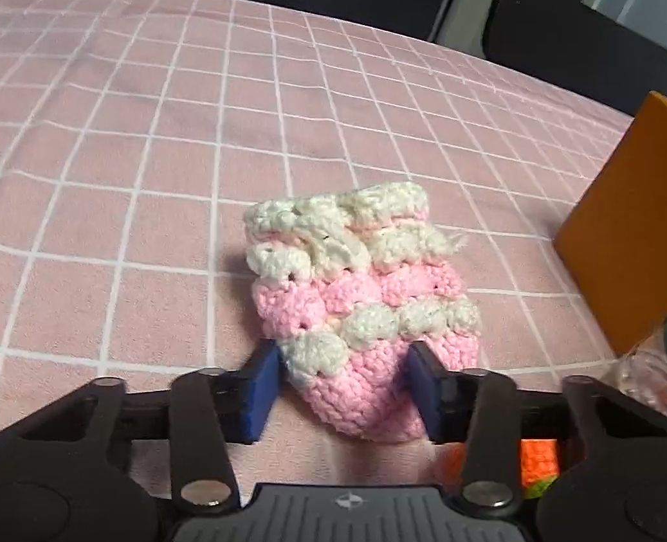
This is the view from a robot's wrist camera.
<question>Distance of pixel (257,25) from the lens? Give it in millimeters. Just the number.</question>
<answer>396</answer>
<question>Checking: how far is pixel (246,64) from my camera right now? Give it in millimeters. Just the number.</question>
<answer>334</answer>
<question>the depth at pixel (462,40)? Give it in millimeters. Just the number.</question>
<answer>1824</answer>
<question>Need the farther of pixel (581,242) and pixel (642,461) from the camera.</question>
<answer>pixel (581,242)</answer>
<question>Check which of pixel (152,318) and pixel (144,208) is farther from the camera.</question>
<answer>pixel (144,208)</answer>
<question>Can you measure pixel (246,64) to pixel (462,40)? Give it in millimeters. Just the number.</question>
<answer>1810</answer>
